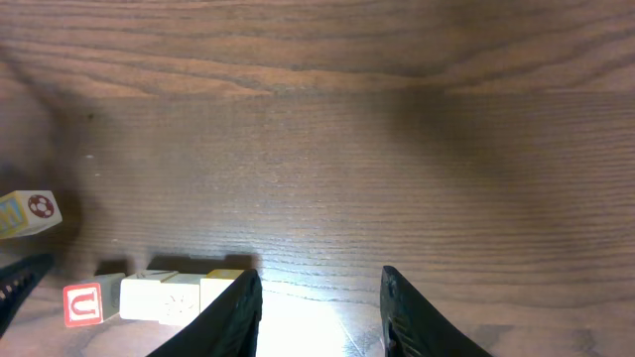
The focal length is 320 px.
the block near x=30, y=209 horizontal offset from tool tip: Left: 231 millimeters
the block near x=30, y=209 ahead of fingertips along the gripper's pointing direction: 150 millimeters
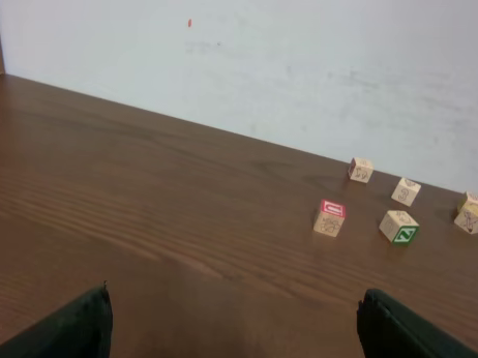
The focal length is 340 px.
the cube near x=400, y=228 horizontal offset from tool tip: Right: 204 millimeters
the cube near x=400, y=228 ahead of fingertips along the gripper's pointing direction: 280 millimeters
